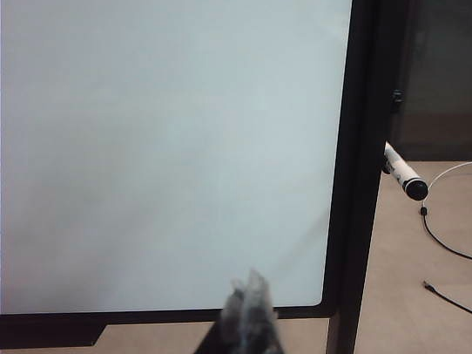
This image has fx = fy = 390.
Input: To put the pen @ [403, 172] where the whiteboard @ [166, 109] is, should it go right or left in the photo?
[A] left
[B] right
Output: A
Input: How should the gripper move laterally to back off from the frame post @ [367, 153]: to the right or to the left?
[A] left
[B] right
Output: A
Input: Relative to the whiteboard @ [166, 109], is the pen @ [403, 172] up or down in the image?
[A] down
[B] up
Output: A
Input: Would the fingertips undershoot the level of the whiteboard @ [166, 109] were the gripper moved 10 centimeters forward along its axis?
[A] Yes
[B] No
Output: A
